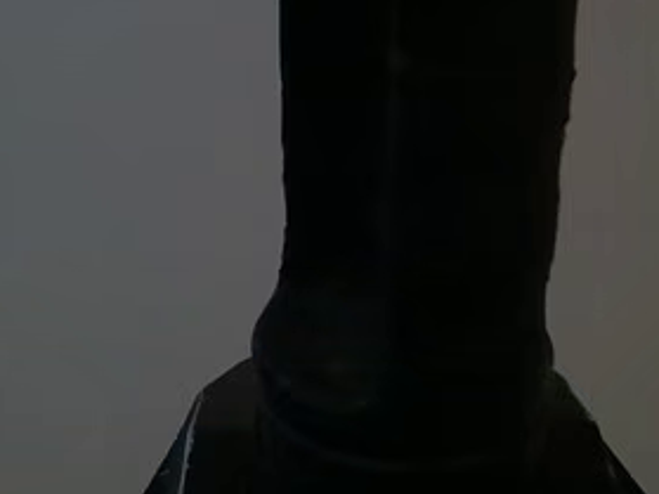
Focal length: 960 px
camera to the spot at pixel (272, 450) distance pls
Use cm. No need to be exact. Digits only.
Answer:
7
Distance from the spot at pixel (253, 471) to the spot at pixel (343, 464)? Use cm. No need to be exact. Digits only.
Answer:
1
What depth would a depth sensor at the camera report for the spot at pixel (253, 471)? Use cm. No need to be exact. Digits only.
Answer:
7
